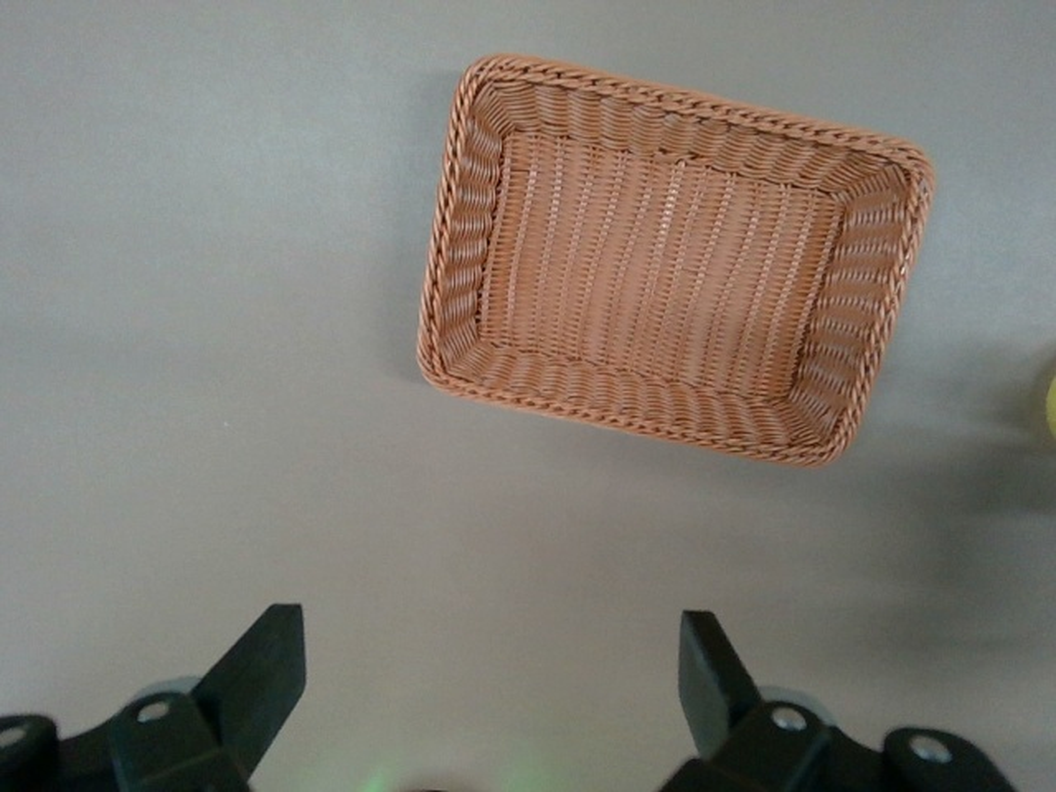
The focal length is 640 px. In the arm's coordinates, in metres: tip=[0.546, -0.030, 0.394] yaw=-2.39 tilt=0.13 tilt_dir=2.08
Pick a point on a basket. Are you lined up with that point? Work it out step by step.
Basket: pixel (665, 263)
Going straight down, the gripper lands at: (533, 387)
Error right in the image ~ 0.108 m
Error up in the image ~ 0.094 m
Image right, in the arm's axes = (cos(yaw), sin(yaw)) = (cos(-2.39), sin(-2.39)) = (-0.731, -0.683)
Image up, in the arm's axes = (-sin(yaw), cos(yaw)) = (0.683, -0.731)
Move = error right * image right + error up * image up = 0.108 * (-0.731, -0.683) + 0.094 * (0.683, -0.731) = (-0.015, -0.142) m
Target = tip + move = (0.546, -0.030) + (-0.015, -0.142) = (0.531, -0.172) m
Length of the move = sqrt((-0.015)**2 + (-0.142)**2) = 0.143 m
Lined up (within 0.02 m)? 0.143 >= 0.02, so no
